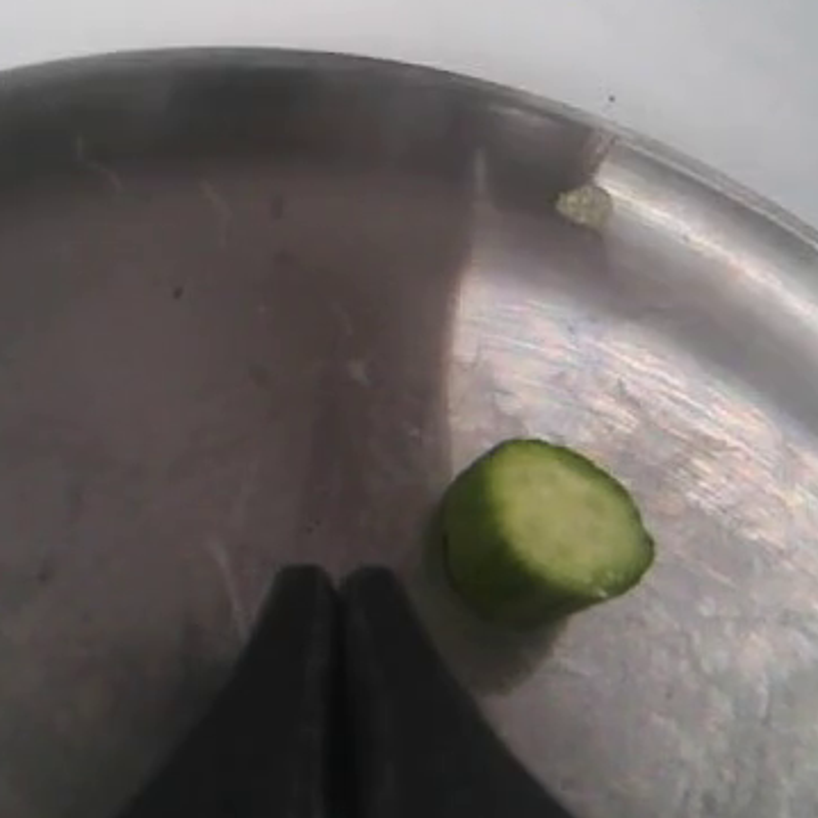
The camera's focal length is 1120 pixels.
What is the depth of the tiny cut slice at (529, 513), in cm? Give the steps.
Real size ≈ 2.1 cm
Edges: (498, 446), (575, 611)
Size in the image = sqrt((575 - 498)^2 + (611 - 446)^2) = 182 px
Distance = focal length * real size / size in the image = 1120 * 2.1 / 182 = 12.9 cm
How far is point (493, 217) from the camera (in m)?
0.168
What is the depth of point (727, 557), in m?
0.155
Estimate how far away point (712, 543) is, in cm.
15.5
